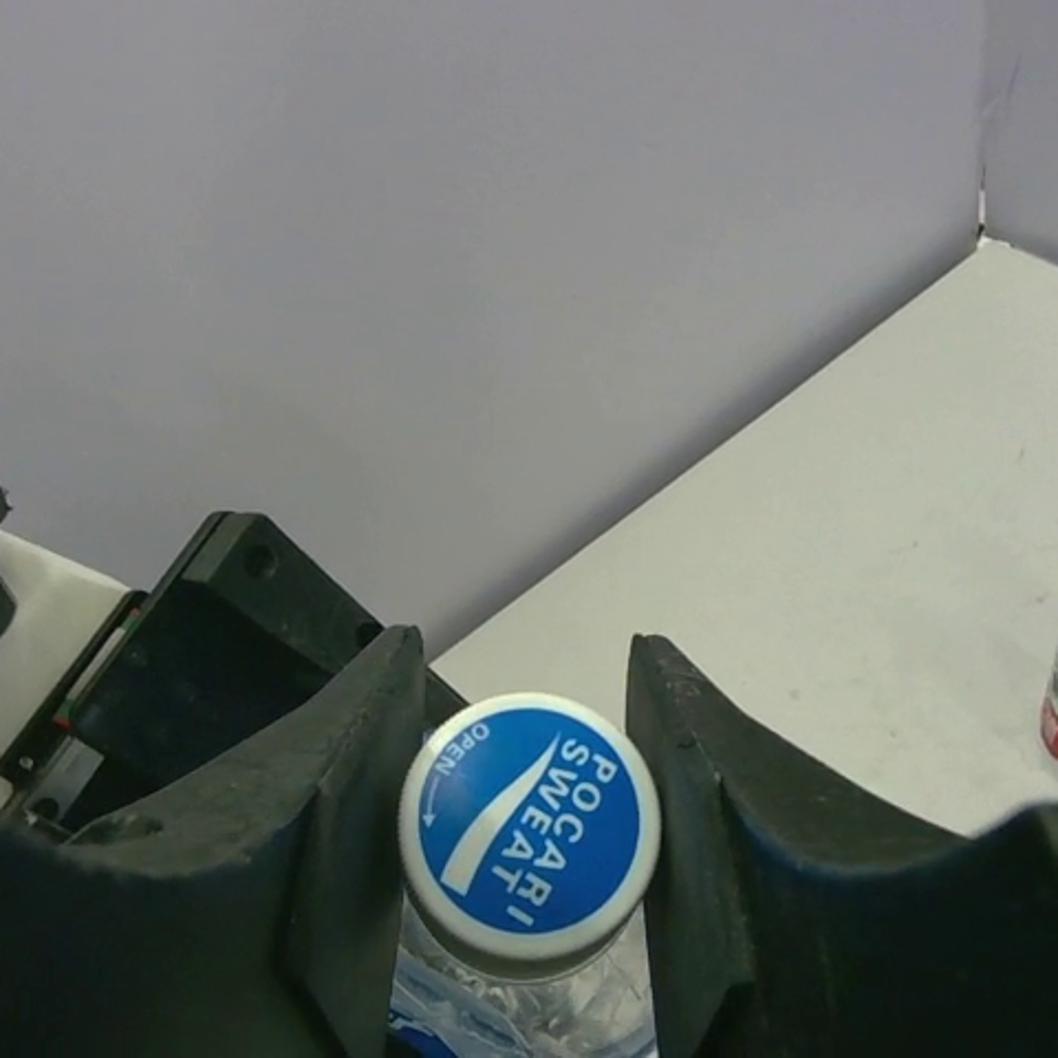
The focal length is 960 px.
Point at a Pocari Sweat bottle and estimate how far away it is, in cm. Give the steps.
Location: (525, 799)
Edges: (404, 871), (648, 879)
Size in the image = √((648 - 404)² + (879 - 871)²) = 244 px
Physical size ≈ 2.6 cm
Distance = focal length · physical size / size in the image = 960 · 2.6 / 244 = 10.2 cm
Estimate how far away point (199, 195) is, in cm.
51.2
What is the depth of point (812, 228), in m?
0.781
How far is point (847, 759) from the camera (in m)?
0.640
